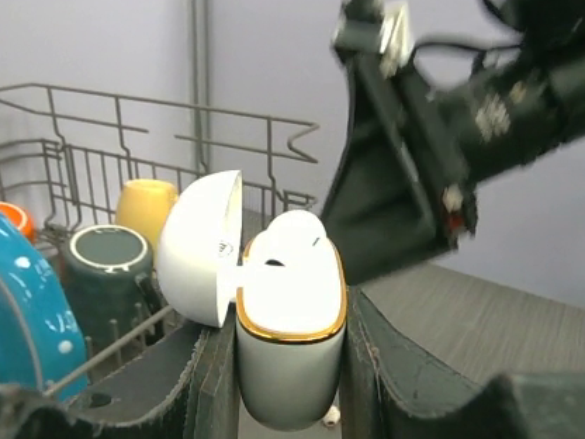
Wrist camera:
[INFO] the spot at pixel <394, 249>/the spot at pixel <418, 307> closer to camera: The spot at pixel <394, 249>.
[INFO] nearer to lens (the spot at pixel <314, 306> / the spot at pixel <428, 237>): The spot at pixel <314, 306>.
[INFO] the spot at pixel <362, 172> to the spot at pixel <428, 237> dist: 49 mm.
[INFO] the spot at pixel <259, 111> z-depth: 943 mm.
